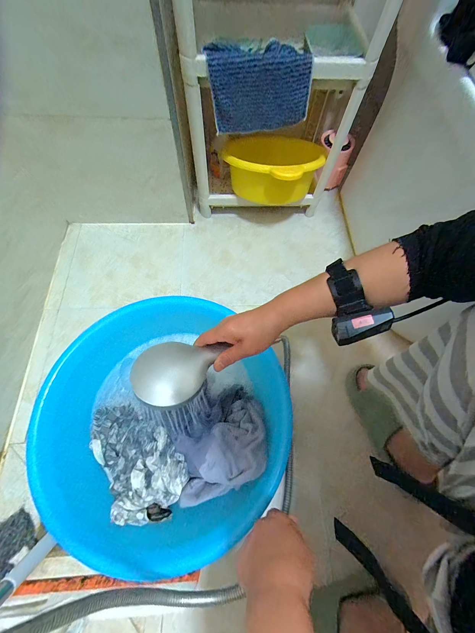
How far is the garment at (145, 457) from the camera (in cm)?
43.6
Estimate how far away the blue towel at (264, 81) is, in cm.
48.5
